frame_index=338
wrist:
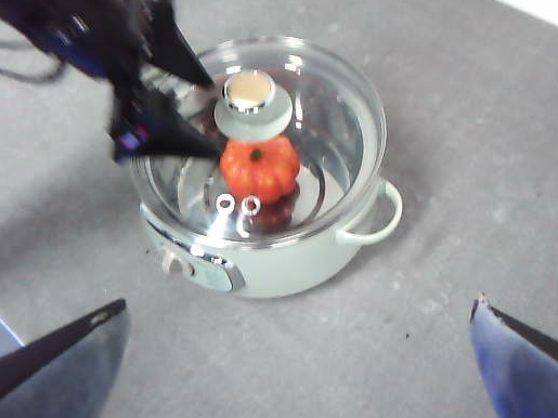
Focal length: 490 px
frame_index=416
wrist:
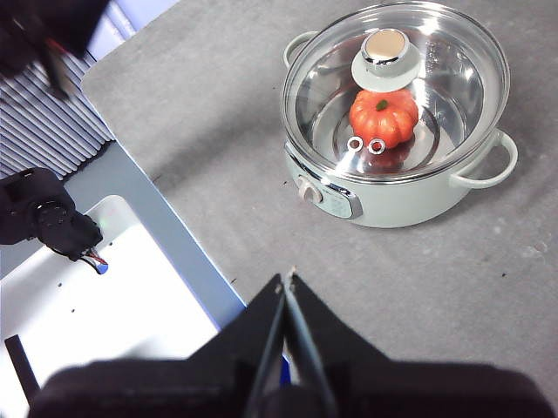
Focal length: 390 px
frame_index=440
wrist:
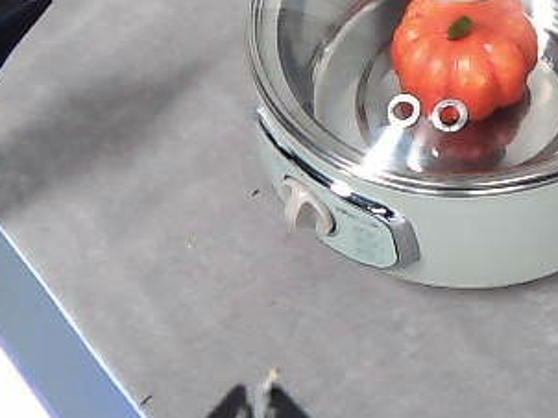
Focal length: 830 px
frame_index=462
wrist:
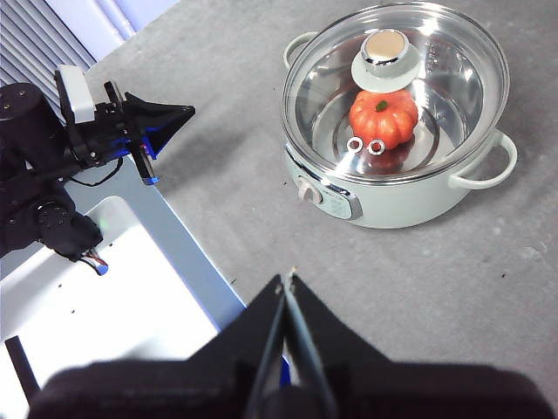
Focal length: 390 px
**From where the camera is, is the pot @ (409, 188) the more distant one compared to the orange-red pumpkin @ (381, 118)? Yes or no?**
no

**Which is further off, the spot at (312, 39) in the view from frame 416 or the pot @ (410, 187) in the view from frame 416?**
The spot at (312, 39) in the view from frame 416, by depth.

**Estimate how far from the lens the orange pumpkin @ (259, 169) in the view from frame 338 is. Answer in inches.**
It's roughly 19 inches from the lens.

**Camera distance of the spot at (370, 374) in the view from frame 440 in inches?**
That's 20 inches.

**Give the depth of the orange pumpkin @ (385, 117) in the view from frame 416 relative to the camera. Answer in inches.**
The orange pumpkin @ (385, 117) in the view from frame 416 sits about 18 inches away.

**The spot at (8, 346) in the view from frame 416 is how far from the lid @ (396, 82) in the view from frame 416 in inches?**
About 24 inches, straight-line.

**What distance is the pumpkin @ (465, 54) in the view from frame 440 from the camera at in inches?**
The depth is 18 inches.

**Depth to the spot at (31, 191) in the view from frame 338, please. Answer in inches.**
Looks like 24 inches.

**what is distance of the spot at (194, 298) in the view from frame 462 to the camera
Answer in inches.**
Roughly 21 inches.

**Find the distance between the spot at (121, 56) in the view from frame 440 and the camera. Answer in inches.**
Close to 26 inches.

